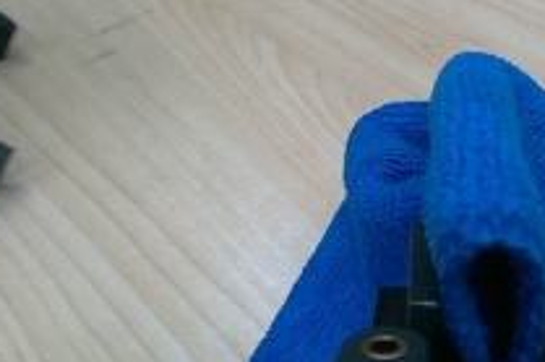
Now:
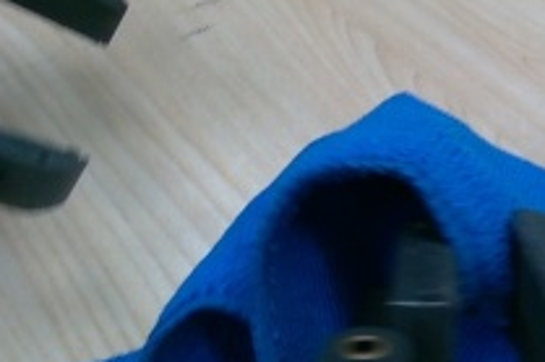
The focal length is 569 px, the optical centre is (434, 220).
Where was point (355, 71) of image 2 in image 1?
[257, 76]
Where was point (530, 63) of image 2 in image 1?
[431, 49]
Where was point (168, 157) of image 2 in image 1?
[69, 180]
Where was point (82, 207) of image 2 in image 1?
out of view
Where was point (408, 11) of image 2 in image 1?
[310, 13]
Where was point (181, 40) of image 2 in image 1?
[85, 66]
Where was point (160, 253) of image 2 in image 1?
[58, 273]
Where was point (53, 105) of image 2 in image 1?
out of view
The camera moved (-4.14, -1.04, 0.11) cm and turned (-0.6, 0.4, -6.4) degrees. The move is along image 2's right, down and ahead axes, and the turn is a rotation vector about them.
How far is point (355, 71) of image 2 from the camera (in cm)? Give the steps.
In image 1: (257, 76)
Lens distortion: small
With the camera's turn undone = (257, 76) rotated by (0.6, -0.4, 6.4) degrees = (270, 50)
Disparity in x = 270 - 355 = -85 px
Pixels from centre = 270 - 434 = -164 px
Depth = (focal length * move right - pixels from centre * move ahead) / disparity = (569 * (-4.14) - (-164) * 0.11) / (-85) = (-2355.66 - (-18.04)) / (-85) = -2337.62 / (-85) = 27.5 cm
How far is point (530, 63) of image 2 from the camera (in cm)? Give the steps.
In image 1: (431, 49)
Lens distortion: small
With the camera's turn undone = (431, 49) rotated by (0.6, -0.4, 6.4) degrees = (446, 43)
Disparity in x = 446 - 530 = -84 px
Pixels from centre = 446 - 434 = 12 px
Depth = (focal length * move right - pixels from centre * move ahead) / disparity = (569 * (-4.14) - 12 * 0.11) / (-84) = (-2355.66 - 1.32) / (-84) = -2356.98 / (-84) = 28.1 cm
